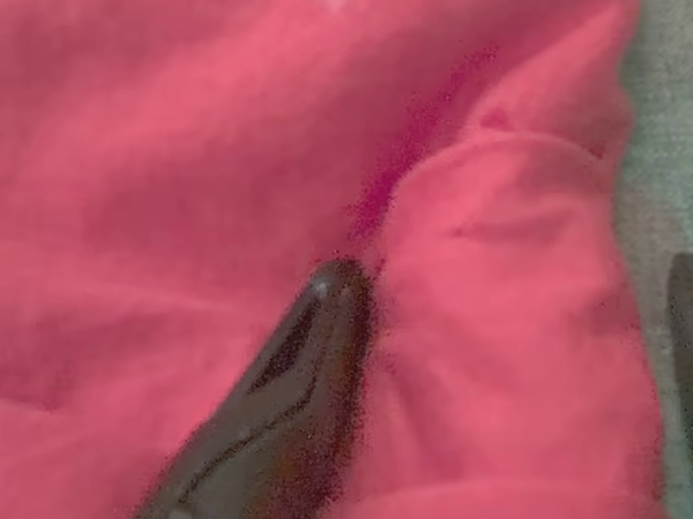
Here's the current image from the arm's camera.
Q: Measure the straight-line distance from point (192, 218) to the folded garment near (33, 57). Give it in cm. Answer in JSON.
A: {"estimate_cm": 2.8}
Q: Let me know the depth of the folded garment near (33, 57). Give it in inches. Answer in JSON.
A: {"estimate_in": 4.2}
